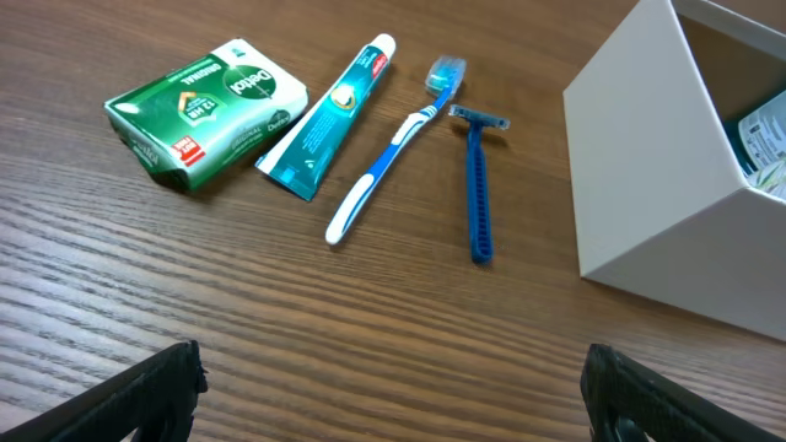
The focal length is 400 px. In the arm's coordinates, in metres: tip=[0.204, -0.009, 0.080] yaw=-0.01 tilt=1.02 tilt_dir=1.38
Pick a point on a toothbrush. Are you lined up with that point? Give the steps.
Toothbrush: at (446, 74)
Where the gripper would land if lowered straight down: (329, 407)
Error right in the picture ≈ 0.065 m
Error up in the picture ≈ 0.228 m
Picture right, in the arm's axes = (cos(yaw), sin(yaw)) = (cos(-0.01), sin(-0.01)) = (1.000, -0.010)
Picture up, in the arm's axes = (-sin(yaw), cos(yaw)) = (0.010, 1.000)
Move = error right × picture right + error up × picture up = 0.065 × (1.000, -0.010) + 0.228 × (0.010, 1.000) = (0.067, 0.227) m
New position = tip + move = (0.204, -0.009) + (0.067, 0.227) = (0.271, 0.218) m
Length of the move = √(0.067² + 0.227²) = 0.237 m
Lined up (within 0.02 m)? 0.237 ≥ 0.02, so no
